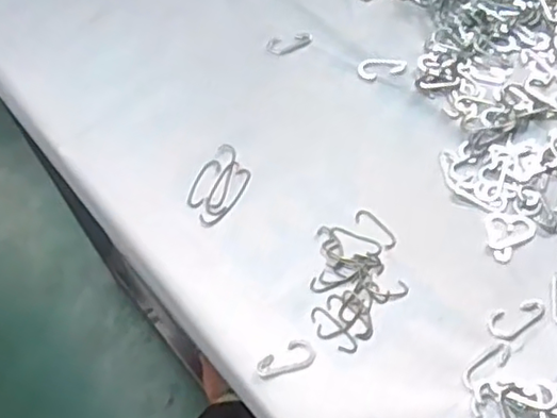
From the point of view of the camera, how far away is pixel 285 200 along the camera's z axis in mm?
476

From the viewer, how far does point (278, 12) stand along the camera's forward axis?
23.02 inches

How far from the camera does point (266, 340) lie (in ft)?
1.373

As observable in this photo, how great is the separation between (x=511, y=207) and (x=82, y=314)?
1.078m

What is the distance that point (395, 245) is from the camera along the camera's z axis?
0.449 metres

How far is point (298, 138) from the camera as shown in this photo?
505 mm

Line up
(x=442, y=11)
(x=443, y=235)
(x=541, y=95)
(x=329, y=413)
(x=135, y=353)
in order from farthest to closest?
(x=135, y=353)
(x=442, y=11)
(x=541, y=95)
(x=443, y=235)
(x=329, y=413)

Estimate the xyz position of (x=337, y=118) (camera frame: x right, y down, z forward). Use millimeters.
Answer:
(45, -69, 515)

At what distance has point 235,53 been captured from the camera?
1.838ft

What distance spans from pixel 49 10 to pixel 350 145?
1.010 ft

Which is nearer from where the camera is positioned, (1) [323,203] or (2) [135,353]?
(1) [323,203]

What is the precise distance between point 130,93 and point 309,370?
0.270m

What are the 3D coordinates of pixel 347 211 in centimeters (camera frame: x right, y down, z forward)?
(4.8, 0.1, 46.7)

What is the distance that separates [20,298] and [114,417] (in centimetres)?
34.9

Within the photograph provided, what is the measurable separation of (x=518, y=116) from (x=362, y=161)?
0.390 feet

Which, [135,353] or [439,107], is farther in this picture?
[135,353]

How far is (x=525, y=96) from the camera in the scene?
1.641ft

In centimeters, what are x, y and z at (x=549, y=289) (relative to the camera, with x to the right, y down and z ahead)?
(16.9, 5.1, 42.1)

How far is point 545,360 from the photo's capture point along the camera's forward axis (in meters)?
0.396

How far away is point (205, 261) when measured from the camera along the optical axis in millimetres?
453

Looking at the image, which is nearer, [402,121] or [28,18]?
[402,121]

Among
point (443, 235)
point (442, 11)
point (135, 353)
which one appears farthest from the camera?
point (135, 353)

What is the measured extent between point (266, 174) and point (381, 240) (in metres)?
0.097
